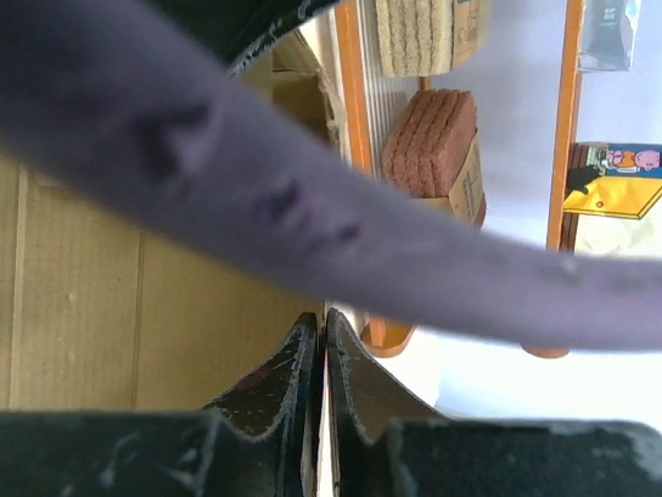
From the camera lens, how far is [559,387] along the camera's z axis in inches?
26.46

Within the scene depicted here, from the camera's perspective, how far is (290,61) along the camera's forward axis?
5.99 inches

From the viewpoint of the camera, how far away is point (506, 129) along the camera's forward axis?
0.555 meters

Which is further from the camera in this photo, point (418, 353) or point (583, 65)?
point (418, 353)

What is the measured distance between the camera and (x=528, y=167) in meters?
0.558

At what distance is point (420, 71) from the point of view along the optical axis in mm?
367

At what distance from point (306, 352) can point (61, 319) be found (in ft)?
0.487

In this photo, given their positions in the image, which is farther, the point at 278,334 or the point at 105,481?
the point at 278,334

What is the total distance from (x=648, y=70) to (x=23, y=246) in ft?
1.789

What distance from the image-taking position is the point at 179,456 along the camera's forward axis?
0.032 m

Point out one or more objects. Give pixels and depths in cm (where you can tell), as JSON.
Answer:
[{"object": "blurred purple cable", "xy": [310, 204]}, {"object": "paper box", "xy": [67, 325], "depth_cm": 20.7}]

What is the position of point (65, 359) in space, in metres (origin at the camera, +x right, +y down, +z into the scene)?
(-0.116, 0.049, 0.207)

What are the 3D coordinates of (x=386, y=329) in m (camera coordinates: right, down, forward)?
(0.050, 0.074, 0.433)

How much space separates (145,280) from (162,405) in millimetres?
62

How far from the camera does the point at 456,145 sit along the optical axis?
0.398 m

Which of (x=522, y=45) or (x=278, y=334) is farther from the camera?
(x=522, y=45)

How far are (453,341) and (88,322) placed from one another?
60.0 cm

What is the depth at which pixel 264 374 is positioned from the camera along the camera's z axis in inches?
3.67
